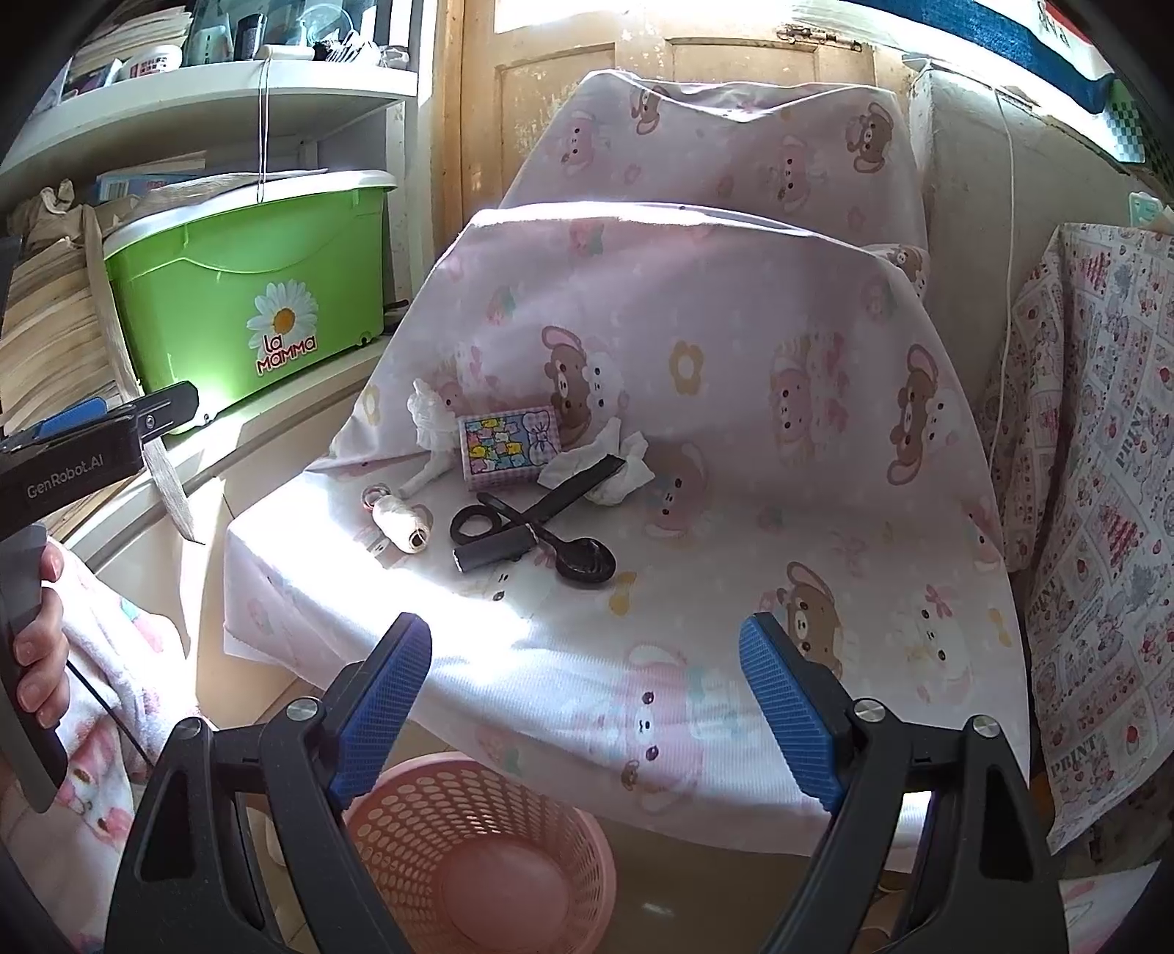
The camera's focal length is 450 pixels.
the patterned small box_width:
2.9 inches
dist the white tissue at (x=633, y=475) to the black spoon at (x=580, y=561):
3.1 inches
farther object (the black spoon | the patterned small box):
the patterned small box
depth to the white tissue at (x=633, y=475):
12.2 inches
